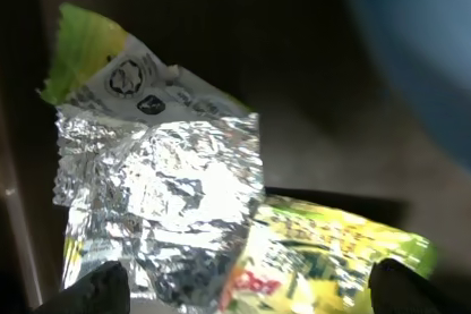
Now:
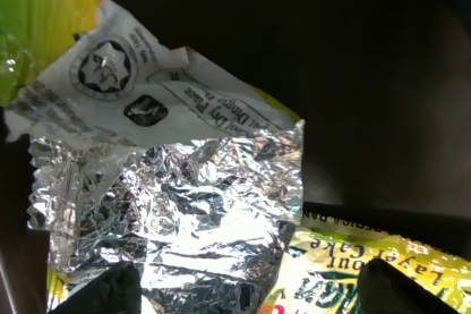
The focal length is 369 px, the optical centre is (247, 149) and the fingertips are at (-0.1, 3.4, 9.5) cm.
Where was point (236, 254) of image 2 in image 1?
[214, 230]
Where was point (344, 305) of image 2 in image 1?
[302, 269]
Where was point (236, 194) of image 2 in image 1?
[212, 176]
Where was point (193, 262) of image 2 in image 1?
[179, 237]
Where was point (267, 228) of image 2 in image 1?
[239, 208]
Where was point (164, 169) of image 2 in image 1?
[158, 156]
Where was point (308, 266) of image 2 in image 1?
[271, 237]
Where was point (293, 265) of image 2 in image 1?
[258, 236]
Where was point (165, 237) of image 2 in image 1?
[157, 216]
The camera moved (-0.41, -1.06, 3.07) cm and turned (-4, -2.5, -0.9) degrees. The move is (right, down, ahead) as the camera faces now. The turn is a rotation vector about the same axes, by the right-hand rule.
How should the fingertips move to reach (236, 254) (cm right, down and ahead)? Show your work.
Same point in image 1: (214, 230)
Lens distortion: small
With the camera's turn undone = (214, 230) rotated by (4, 2.5, 0.9) degrees = (229, 203)
Disparity in y = 203 - 254 = -51 px
Pixels from centre = 203 - 149 = 54 px
Depth = (focal length · move down - pixels from centre · move ahead) / disparity = (369 · (-1.06) - 54 · 3.07) / (-51) = (-391.14 - 165.78) / (-51) = -556.92 / (-51) = 10.9 cm
Right of the camera = (x - centre x) · depth / focal length = (236 - 247) · 10.9 / 369 = -0.3 cm
Down from the camera = (y - centre y) · depth / focal length = (254 - 149) · 10.9 / 369 = 3.1 cm
From the fingertips = (right, down, depth) - fingertips = (-0.3, 3.1, 10.9) - (-0.1, 3.4, 9.5) = (-0.2, -0.3, 1.4) cm
If I closed now, would that point be between the fingertips? maybe
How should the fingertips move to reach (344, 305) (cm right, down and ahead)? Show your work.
Same point in image 1: (302, 269)
Lens distortion: small
With the camera's turn undone = (302, 269) rotated by (4, 2.5, 0.9) degrees = (316, 243)
Disparity in y = 243 - 305 = -62 px
Pixels from centre = 243 - 149 = 94 px
Depth = (focal length · move down - pixels from centre · move ahead) / disparity = (369 · (-1.06) - 94 · 3.07) / (-62) = (-391.14 - 288.58) / (-62) = -679.72 / (-62) = 11.0 cm
Right of the camera = (x - centre x) · depth / focal length = (344 - 247) · 11.0 / 369 = 2.9 cm
Down from the camera = (y - centre y) · depth / focal length = (305 - 149) · 11.0 / 369 = 4.7 cm
From the fingertips = (right, down, depth) - fingertips = (2.9, 4.7, 11.0) - (-0.1, 3.4, 9.5) = (3.0, 1.3, 1.5) cm
If I closed now, would that point be between the fingertips? no
